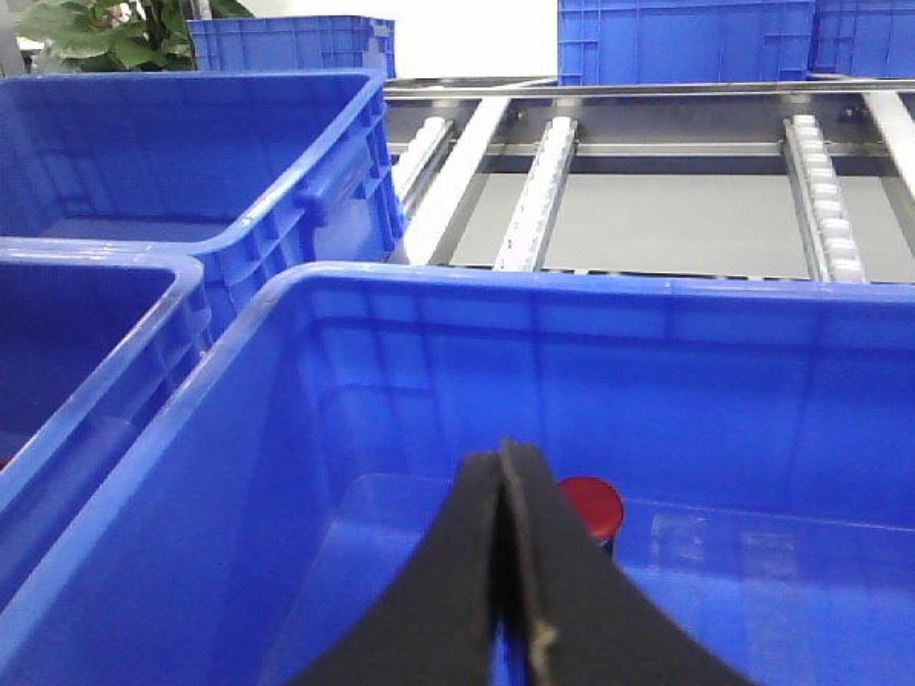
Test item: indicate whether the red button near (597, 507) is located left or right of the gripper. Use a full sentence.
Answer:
Relative to the gripper, the red button near (597, 507) is on the right.
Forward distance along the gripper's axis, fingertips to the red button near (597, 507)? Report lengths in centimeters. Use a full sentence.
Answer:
The red button near (597, 507) lies ahead of the gripper tips, along the gripper axis, by 21.8 cm.
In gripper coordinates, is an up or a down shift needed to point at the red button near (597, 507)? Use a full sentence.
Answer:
In the gripper's frame, the vertical direction toward the red button near (597, 507) is down.
